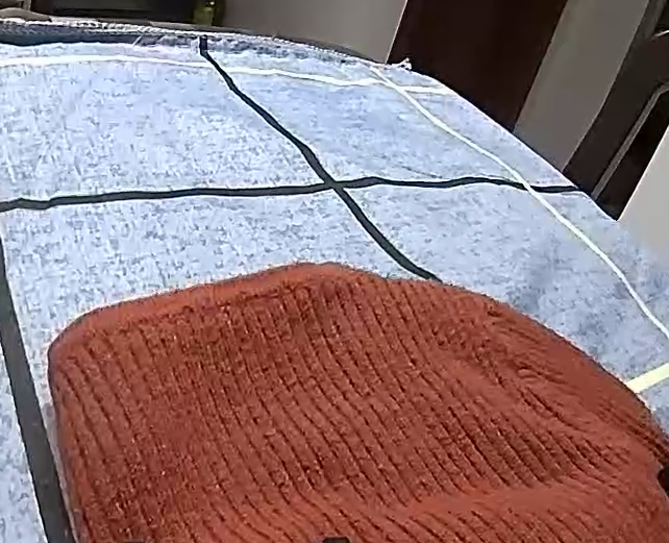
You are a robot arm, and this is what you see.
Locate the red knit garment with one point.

[389, 467]

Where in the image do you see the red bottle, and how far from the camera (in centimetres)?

This photo doesn't show any red bottle.

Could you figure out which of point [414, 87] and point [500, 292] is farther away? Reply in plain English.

Of point [414, 87] and point [500, 292], the more remote from the camera is point [414, 87].

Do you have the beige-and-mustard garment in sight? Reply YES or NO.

NO

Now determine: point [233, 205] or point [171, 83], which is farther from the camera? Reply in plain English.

In terms of distance to the camera, between point [233, 205] and point [171, 83] the larger belongs to point [171, 83].

